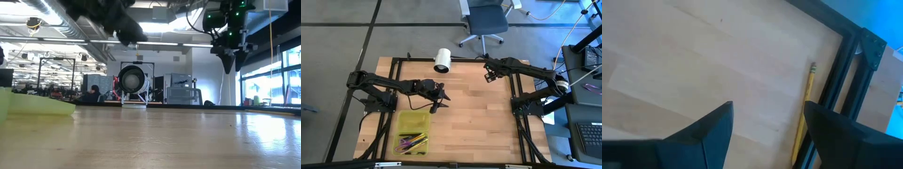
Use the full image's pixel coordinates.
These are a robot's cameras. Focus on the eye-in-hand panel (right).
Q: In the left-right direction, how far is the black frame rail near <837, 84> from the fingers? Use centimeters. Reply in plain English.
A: Probably 14.2 cm right.
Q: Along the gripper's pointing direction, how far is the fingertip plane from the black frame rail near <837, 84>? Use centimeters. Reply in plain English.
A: Approx. 16.0 cm.
